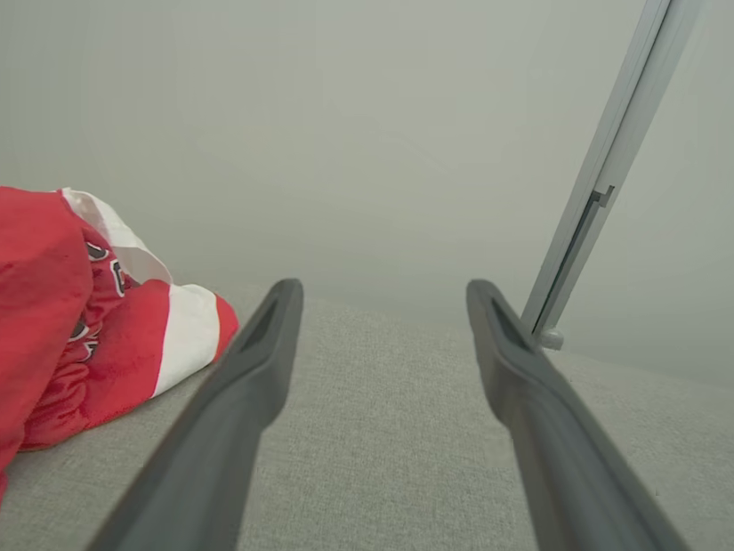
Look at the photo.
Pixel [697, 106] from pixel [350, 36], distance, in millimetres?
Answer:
It's about 499 millimetres.
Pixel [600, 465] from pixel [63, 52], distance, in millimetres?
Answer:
It's about 851 millimetres.
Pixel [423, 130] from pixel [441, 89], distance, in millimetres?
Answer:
It's about 62 millimetres.
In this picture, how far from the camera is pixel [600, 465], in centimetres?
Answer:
It's roughly 5.9 centimetres from the lens.
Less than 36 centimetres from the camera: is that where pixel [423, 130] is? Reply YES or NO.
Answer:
NO.
